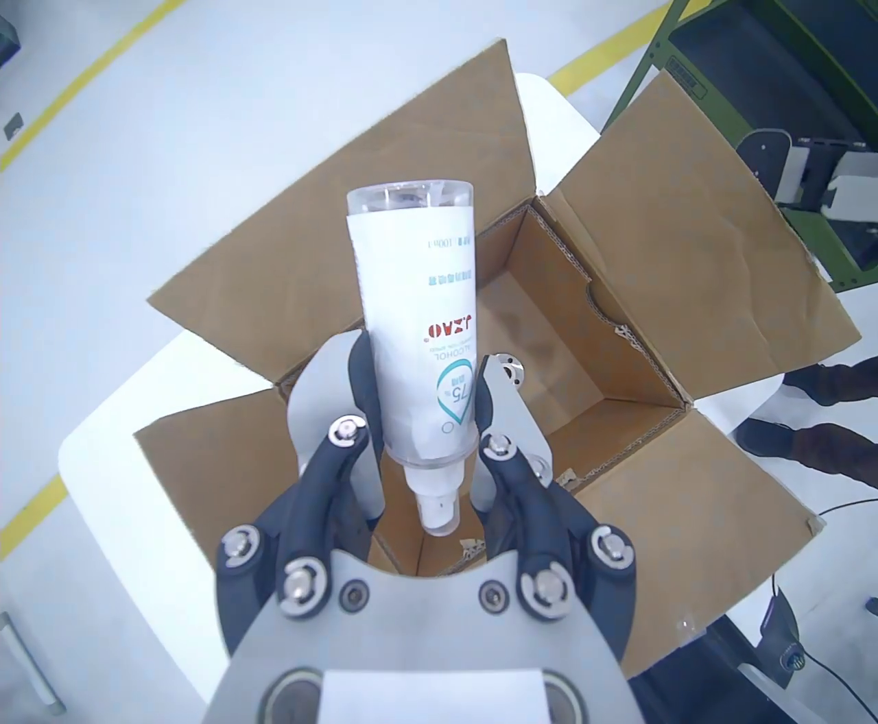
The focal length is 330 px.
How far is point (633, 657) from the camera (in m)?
0.201
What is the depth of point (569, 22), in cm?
112.7
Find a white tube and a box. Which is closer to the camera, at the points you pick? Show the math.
White tube: pixel (416, 249), depth ≈ 9.5 cm
Box: pixel (656, 282), depth ≈ 24.6 cm
Compare the depths: 9.5 < 24.6
Answer: white tube
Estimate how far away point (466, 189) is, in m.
0.097
